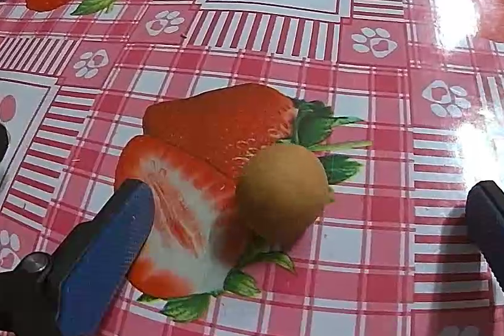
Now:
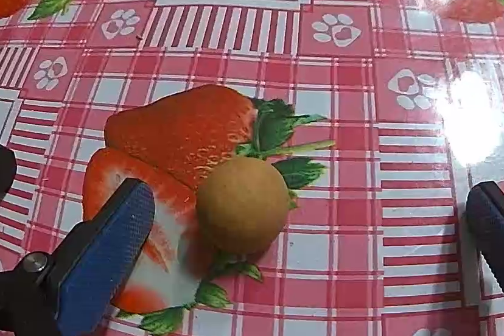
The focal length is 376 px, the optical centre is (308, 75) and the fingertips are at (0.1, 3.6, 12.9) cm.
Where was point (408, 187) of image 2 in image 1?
[440, 188]
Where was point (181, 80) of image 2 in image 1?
[223, 77]
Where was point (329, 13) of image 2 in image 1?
[368, 27]
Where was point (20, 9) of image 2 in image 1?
[62, 4]
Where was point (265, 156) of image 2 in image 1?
[304, 151]
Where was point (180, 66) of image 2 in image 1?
[223, 65]
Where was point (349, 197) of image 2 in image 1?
[383, 194]
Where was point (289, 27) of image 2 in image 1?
[330, 37]
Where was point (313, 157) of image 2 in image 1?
[350, 156]
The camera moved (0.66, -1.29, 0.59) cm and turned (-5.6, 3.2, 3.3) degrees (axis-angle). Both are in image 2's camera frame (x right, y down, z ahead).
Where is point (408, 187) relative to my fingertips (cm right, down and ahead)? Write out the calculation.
In image 1: (440, 188)
Lens distortion: large, but it has little effect on this depth
Corrected for the turn = (440, 188) rotated by (5.6, -3.2, -3.3) degrees = (419, 141)
Disparity in y = 141 − 187 = -46 px
Pixels from centre = 141 − 75 = 66 px
Depth = (focal length × move down − pixels from centre × move ahead) / disparity = (376 × (-1.29) − 66 × 0.59) / (-46) = (-485.04 − 38.94) / (-46) = -523.98 / (-46) = 11.4 cm
Right of the camera ≈ 3.2 cm
Down from the camera ≈ 3.6 cm
Offset = (right, down, depth) − fingertips = (3.2, 3.6, 11.4) − (0.1, 3.6, 12.9) = (3.1, 0.0, -1.5) cm
Would closing now pinch that exact spot? maybe
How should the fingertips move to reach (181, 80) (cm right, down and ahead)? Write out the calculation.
In image 1: (223, 77)
Lens distortion: small
Corrected for the turn = (223, 77) rotated by (5.6, -3.2, -3.3) degrees = (199, 46)
Disparity in y = 46 − 80 = -34 px
Pixels from centre = 46 − 75 = -29 px
Depth = (focal length × move down − pixels from centre × move ahead) / disparity = (376 × (-1.29) − (-29) × 0.59) / (-34) = (-485.04 − (-17.11)) / (-34) = -467.93 / (-34) = 13.8 cm
Right of the camera ≈ -4.9 cm
Down from the camera ≈ 0.2 cm
Offset = (right, down, depth) − fingertips = (-4.9, 0.2, 13.8) − (0.1, 3.6, 12.9) = (-5.0, -3.4, 0.9) cm
Would closing now pinch that exact spot? no
